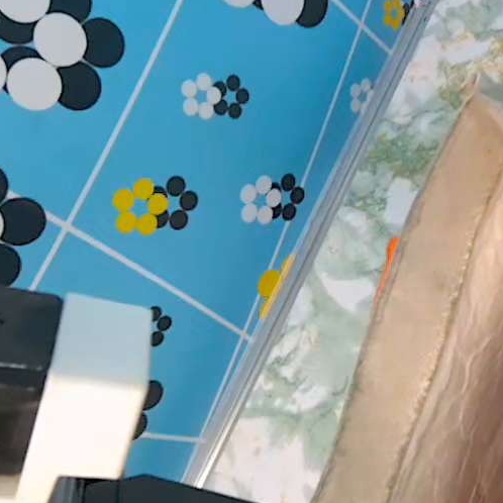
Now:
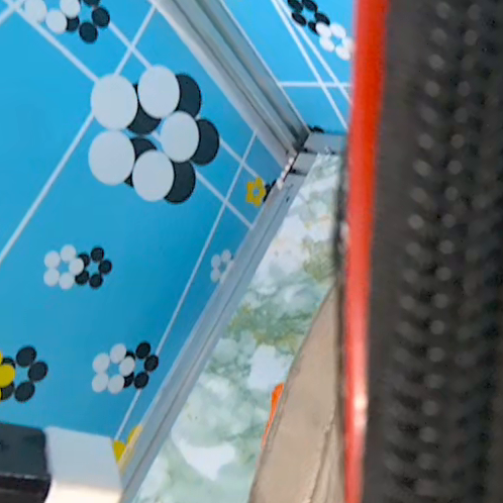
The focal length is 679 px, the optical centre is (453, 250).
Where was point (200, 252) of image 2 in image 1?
[338, 80]
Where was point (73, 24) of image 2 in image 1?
out of view
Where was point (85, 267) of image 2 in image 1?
[222, 96]
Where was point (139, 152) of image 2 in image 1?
out of view
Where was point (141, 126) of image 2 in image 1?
out of view
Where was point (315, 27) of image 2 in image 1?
out of view
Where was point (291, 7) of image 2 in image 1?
out of view
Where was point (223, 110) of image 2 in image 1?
out of view
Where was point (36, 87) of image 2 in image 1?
out of view
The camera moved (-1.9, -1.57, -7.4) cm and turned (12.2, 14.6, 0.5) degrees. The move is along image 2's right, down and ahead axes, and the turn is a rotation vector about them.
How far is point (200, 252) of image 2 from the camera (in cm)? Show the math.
In image 1: (338, 80)
Lens distortion: small, but non-square pixels can throw off triangulation
Depth: about 73.6 cm
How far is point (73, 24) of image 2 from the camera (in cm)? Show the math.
In image 1: out of view, so can't triangulate
Depth: about 57.8 cm
